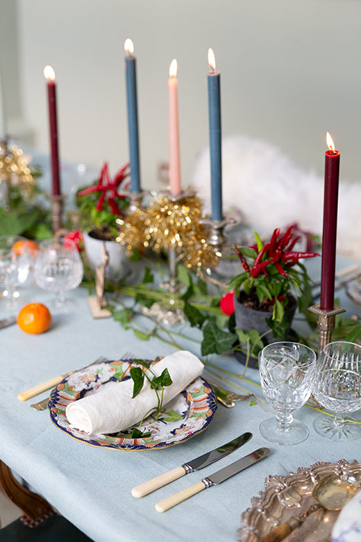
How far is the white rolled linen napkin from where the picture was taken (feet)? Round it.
About 4 feet.

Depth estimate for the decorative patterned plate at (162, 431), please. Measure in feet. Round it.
About 4 feet.

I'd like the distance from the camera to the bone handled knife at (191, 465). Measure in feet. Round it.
About 4 feet.

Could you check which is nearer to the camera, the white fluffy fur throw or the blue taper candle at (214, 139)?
The blue taper candle.

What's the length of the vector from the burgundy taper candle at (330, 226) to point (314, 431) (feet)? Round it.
About 1 foot.

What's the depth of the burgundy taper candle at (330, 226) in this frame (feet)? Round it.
About 4 feet.

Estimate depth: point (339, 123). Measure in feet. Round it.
About 8 feet.

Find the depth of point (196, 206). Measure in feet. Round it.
About 5 feet.

